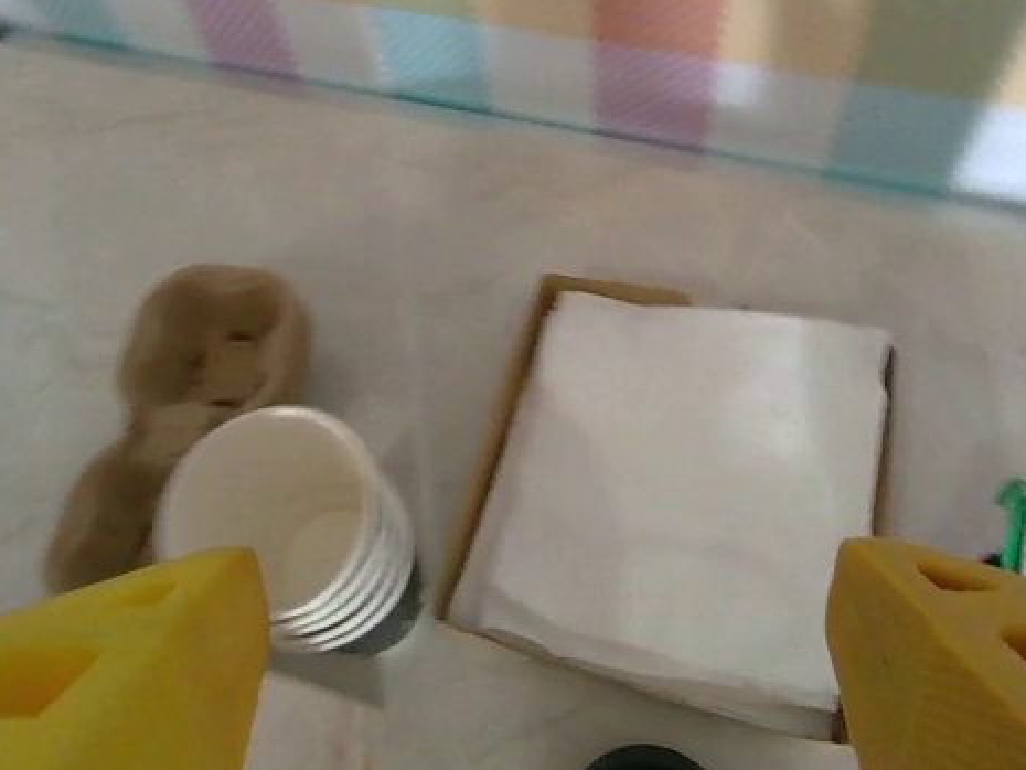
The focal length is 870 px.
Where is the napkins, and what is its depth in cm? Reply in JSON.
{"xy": [685, 495], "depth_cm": 47.8}
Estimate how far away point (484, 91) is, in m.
0.689
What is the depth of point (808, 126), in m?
0.615
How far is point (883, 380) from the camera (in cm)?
47.7
